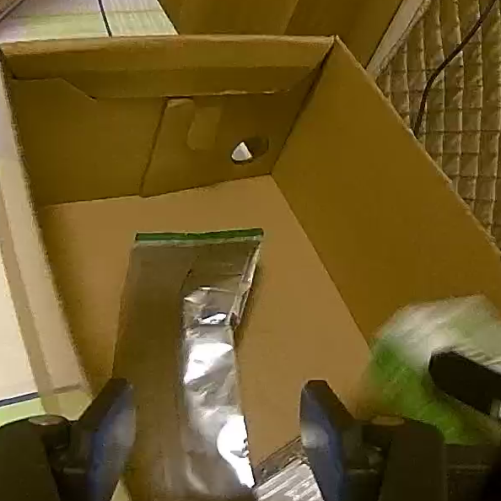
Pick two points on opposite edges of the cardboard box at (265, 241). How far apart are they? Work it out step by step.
Actual size ≈ 23.7 cm
Edge pixels: (257, 37), (274, 450)
Size in the image = √((274 - 257)² + (450 - 37)²) = 413 px
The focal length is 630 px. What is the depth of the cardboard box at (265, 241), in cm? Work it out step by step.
Distance from the camera = focal length × actual size / size in the image = 630 × 23.7 / 413 = 36.2 cm
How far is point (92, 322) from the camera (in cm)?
35.7
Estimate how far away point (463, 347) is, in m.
0.219
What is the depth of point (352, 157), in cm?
38.6
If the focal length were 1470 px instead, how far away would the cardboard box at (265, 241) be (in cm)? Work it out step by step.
Distance from the camera = focal length × actual size / size in the image = 1470 × 23.7 / 413 = 84.4 cm
